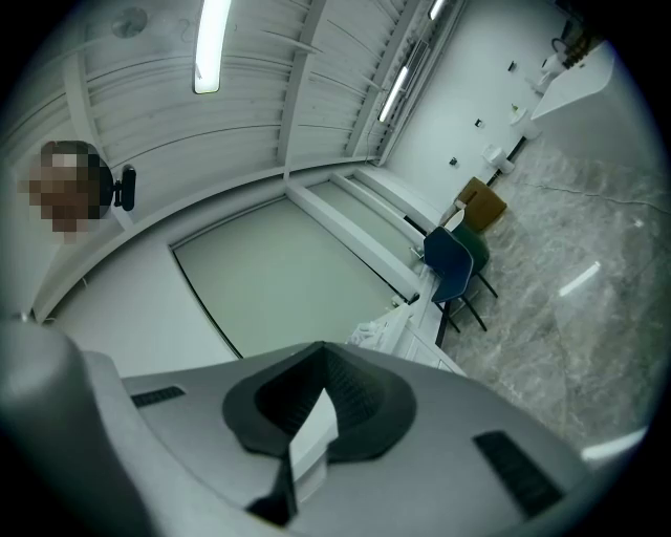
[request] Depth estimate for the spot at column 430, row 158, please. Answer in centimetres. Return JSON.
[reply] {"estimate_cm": 287.6}
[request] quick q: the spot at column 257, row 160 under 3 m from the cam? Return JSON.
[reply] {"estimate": true}
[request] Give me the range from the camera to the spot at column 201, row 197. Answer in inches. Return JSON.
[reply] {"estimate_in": 47.6}
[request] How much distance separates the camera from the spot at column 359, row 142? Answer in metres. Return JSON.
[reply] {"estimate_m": 2.485}
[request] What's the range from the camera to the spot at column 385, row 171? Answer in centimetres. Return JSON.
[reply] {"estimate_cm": 345.2}
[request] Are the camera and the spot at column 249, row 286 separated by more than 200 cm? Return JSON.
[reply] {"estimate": false}
